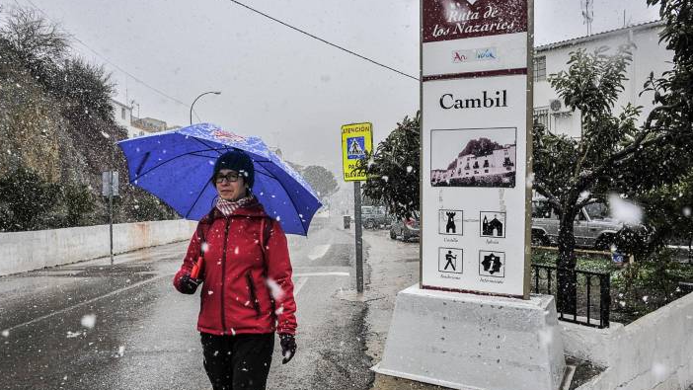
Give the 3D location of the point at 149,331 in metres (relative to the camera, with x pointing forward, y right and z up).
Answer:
(6.42, -2.54, -1.76)

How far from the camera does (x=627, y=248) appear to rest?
27.6 ft

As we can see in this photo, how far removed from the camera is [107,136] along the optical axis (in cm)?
2890

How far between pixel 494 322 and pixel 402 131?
3128 millimetres

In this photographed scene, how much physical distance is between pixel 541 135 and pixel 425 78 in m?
3.59

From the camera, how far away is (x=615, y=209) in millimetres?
7279

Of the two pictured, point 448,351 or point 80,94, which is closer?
point 448,351

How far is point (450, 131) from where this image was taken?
4.18m

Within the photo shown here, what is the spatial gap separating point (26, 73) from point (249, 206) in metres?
24.8

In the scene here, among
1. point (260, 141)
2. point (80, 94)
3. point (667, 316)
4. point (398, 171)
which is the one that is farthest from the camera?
point (80, 94)

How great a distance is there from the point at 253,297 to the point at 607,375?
9.95 feet

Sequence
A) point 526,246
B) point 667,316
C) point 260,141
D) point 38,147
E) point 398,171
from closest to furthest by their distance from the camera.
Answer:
point 260,141, point 526,246, point 667,316, point 398,171, point 38,147

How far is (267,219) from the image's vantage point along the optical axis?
2.88 meters

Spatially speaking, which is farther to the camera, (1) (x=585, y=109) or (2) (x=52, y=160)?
(2) (x=52, y=160)

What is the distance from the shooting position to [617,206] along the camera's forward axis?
711 cm

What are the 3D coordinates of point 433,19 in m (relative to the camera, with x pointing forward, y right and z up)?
(4.27, 0.75, 1.52)

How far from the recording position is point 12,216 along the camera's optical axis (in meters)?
13.8

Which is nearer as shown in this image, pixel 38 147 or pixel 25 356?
pixel 25 356

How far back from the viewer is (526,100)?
3.91 metres

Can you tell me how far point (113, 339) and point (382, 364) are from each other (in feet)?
11.8

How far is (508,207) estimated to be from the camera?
3.96 metres

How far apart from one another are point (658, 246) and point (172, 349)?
746 centimetres

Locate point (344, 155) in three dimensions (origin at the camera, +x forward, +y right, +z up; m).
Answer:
(9.56, -0.05, 0.76)
